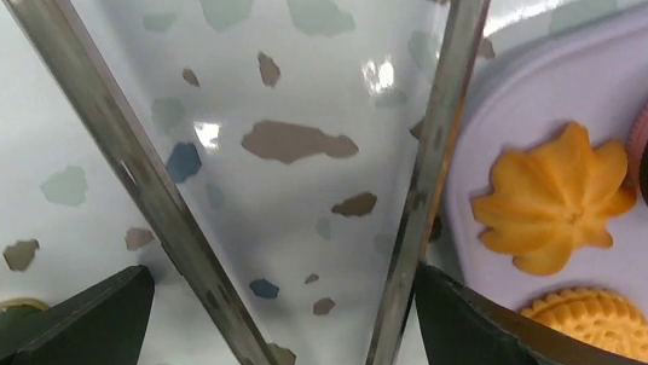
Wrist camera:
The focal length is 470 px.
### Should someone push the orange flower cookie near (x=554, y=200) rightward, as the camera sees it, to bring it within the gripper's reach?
no

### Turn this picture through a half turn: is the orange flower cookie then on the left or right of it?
left

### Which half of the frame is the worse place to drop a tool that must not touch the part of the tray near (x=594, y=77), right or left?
right

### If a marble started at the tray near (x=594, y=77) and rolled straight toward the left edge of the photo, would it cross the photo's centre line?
yes

